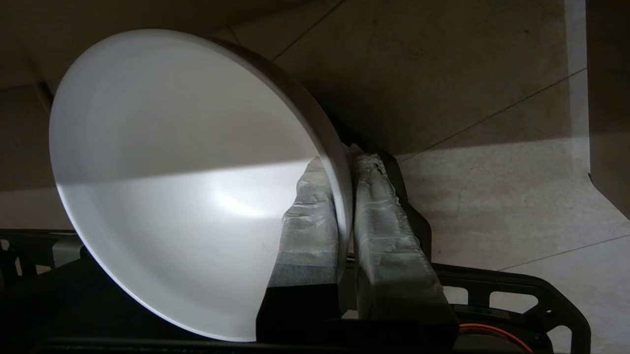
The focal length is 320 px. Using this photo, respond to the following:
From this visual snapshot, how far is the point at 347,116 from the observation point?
2.289 ft

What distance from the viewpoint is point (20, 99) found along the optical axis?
89.7 centimetres

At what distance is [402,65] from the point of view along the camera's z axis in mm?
606

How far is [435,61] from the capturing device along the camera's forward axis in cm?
58.5

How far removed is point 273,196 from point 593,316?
2.961 feet

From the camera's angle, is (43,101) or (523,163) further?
(43,101)

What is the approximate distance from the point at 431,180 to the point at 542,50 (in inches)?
12.04

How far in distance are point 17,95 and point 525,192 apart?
1.329 metres

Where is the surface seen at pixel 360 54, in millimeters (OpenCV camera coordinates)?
(83, -246, 630)

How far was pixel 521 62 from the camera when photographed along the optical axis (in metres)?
0.547

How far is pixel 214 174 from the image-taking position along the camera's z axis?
0.163 meters

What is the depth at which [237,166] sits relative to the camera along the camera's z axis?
161mm

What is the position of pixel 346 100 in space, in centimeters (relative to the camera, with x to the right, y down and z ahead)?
(6.2, -16.8, 68.5)

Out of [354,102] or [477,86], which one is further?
[354,102]

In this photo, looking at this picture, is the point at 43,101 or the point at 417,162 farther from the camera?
the point at 43,101

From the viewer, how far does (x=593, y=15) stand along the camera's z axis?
473 mm

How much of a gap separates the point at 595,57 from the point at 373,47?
353 millimetres
